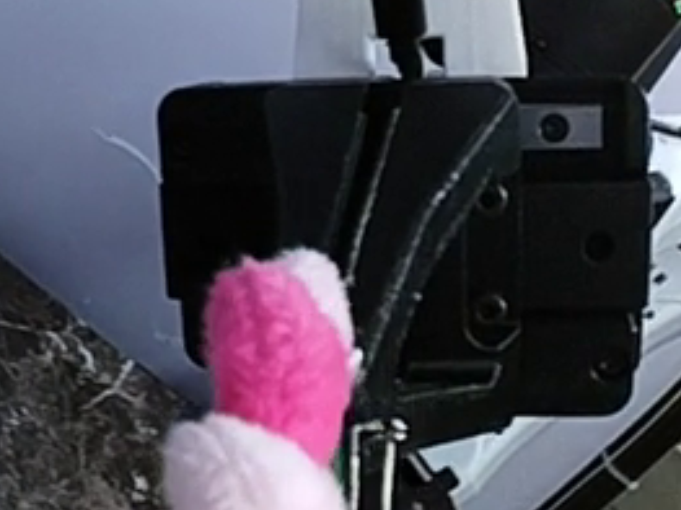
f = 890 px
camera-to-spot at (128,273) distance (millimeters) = 688
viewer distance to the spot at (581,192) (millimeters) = 177
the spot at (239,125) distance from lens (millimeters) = 174
